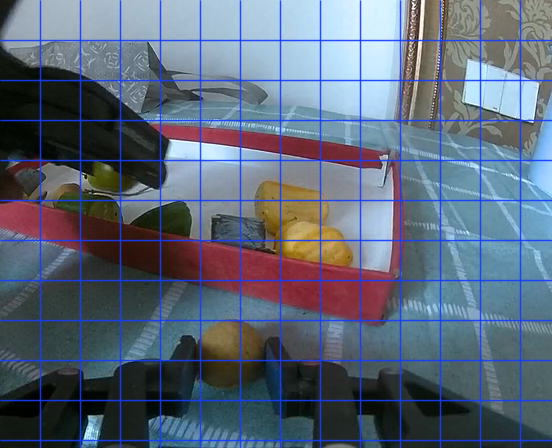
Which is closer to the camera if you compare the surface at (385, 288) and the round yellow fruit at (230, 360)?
the round yellow fruit at (230, 360)
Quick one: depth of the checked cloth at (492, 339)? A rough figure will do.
approx. 7 inches
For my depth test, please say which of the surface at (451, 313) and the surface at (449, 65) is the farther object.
the surface at (449, 65)
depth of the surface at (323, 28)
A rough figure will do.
approx. 29 inches
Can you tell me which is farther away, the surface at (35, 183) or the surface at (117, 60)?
the surface at (117, 60)
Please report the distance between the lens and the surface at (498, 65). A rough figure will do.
approx. 24 inches
